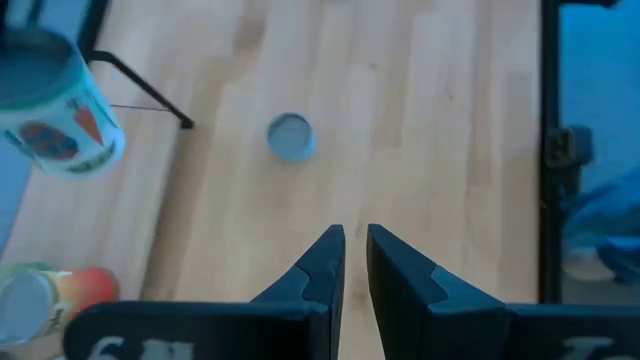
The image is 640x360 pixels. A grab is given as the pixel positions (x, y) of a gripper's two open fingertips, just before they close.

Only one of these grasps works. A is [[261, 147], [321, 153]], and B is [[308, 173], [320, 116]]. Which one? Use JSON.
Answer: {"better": "A", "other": "slips"}

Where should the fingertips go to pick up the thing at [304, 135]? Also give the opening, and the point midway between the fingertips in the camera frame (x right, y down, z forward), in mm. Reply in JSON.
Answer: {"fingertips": [[266, 154], [318, 128]], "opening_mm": 86, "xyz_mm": [-44, -62, 477]}

